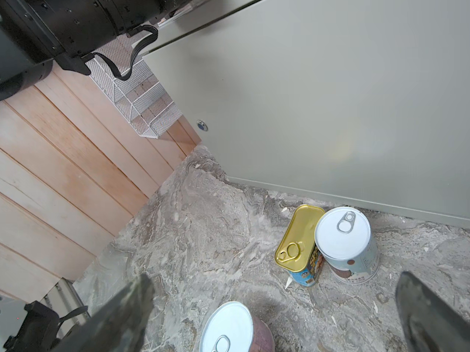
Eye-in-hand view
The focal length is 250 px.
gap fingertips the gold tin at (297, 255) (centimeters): 27.4
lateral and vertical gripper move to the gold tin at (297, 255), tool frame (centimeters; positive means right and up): 3.9, -19.9
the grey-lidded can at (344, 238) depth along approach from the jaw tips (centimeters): 17.5
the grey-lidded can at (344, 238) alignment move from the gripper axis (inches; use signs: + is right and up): 3.9, -6.3
